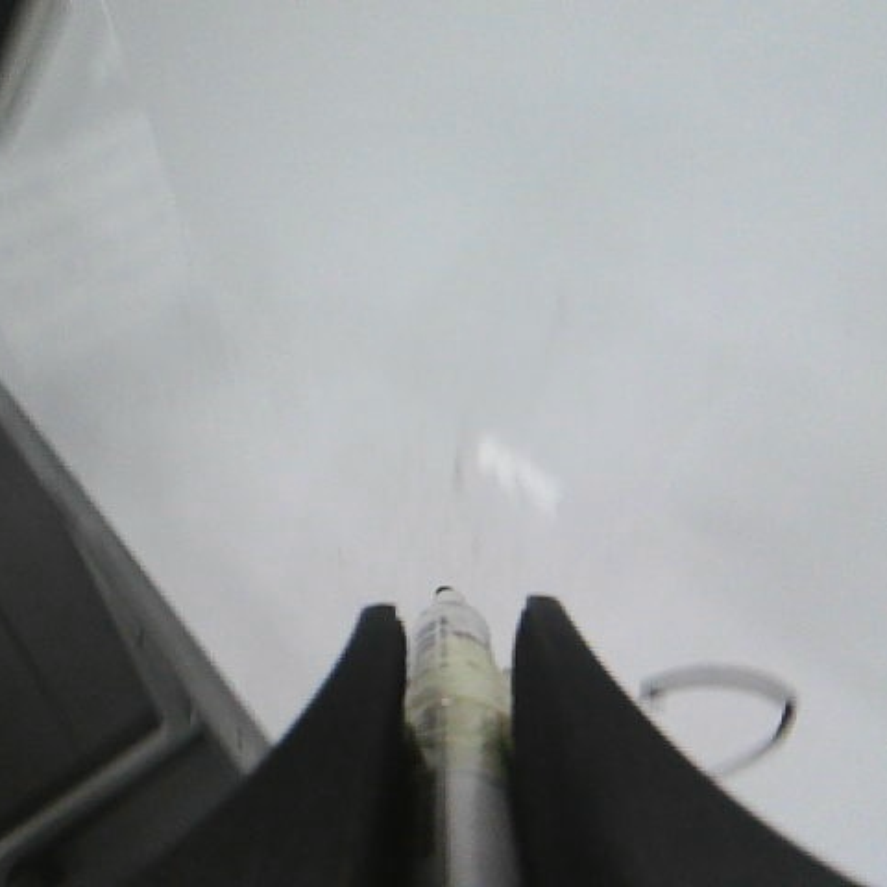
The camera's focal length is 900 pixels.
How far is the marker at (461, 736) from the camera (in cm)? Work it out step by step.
Actual span: about 1.0 cm
Opposite edges: (413, 739), (509, 734)
Span in pixels = sqrt((509 - 413)^2 + (739 - 734)^2) = 96 px
Depth = focal length * actual span / span in pixels = 900 * 1.0 / 96 = 9.4 cm
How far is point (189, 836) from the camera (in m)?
0.067
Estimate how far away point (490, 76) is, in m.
0.386
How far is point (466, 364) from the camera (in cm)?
38.0
